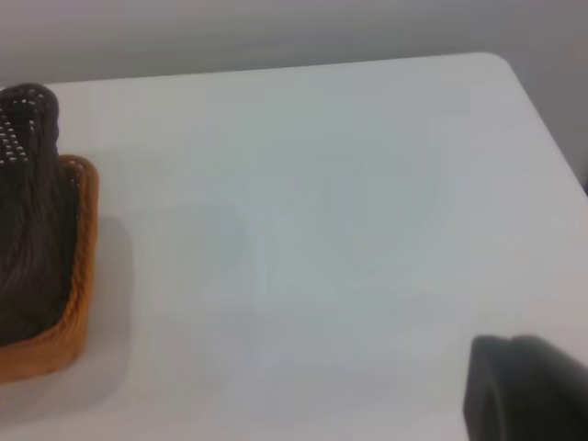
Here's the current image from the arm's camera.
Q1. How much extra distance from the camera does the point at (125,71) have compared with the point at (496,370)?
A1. 25.3 inches.

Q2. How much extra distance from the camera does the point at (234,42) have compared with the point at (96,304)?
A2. 9.7 inches.

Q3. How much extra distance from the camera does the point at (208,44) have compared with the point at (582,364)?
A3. 11.6 inches.

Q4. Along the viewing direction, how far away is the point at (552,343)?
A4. 17.9 inches.

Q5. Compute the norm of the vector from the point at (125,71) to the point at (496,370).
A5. 28.8 inches.

